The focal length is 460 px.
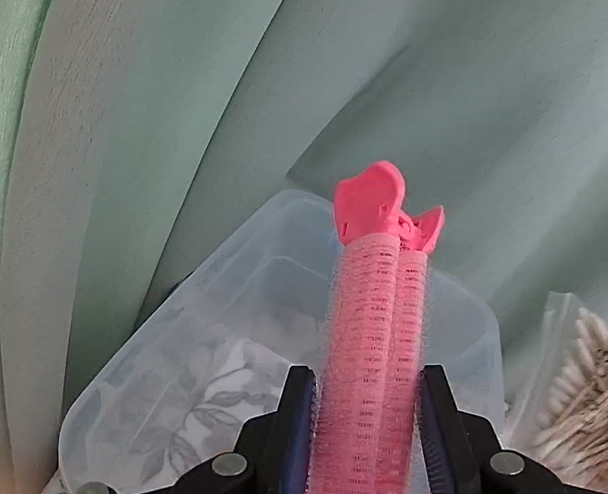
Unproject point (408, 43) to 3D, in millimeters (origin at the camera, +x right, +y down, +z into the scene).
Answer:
(79, -161, 328)

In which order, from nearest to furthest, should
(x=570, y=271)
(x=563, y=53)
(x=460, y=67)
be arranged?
(x=563, y=53) < (x=460, y=67) < (x=570, y=271)

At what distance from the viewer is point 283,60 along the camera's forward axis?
33.8 cm

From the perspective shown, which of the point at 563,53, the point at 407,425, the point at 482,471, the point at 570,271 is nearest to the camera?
the point at 482,471

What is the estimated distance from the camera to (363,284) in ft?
0.418

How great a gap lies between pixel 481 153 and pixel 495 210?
0.055 m

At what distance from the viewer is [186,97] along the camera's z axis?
0.960 feet

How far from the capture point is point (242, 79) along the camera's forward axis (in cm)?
34.9

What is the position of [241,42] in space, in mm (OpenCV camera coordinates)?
(-46, -140, 291)

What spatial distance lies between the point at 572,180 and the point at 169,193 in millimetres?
337

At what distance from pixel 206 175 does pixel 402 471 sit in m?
0.335

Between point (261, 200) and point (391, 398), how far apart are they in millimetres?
318

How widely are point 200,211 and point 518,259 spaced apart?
303mm

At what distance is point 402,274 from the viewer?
0.130 m

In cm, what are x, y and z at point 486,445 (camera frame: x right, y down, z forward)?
(3.7, 4.1, 8.2)

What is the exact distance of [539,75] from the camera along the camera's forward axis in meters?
0.311

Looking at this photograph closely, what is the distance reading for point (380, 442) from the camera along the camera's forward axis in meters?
0.109

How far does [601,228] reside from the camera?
0.370 metres

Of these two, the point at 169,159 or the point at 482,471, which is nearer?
the point at 482,471

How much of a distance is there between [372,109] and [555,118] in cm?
15.3

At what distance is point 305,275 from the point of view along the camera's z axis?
0.428 m

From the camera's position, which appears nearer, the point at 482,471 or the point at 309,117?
the point at 482,471

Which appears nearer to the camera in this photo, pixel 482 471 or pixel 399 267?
pixel 482 471
